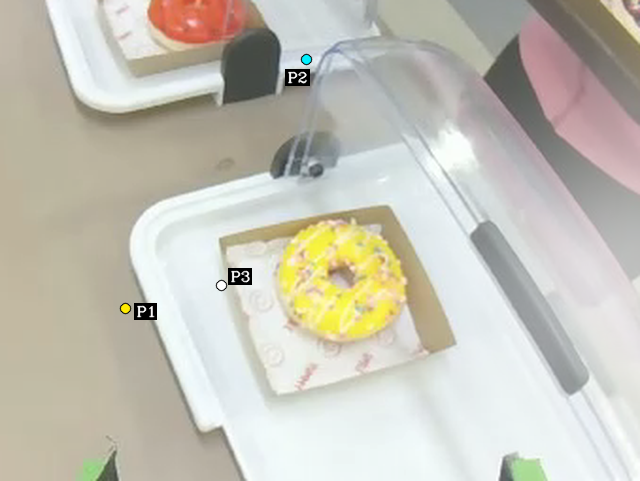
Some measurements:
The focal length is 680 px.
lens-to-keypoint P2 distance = 63.4 cm
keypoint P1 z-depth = 48.6 cm
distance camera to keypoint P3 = 50.1 cm
